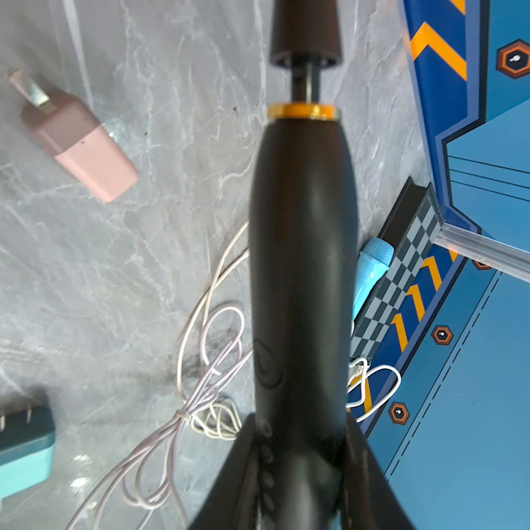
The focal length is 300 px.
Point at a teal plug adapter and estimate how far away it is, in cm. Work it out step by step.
Pixel: (12, 442)
Opposite edges: (1, 417), (20, 490)
Span in pixels = sqrt((20 - 1)^2 + (490 - 417)^2) = 75 px
Actual span ≈ 5.0 cm
Distance = focal length * actual span / span in pixels = 300 * 5.0 / 75 = 20.0 cm
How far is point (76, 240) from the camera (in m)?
0.197
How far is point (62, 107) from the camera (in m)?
0.138
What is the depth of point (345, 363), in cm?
6.8
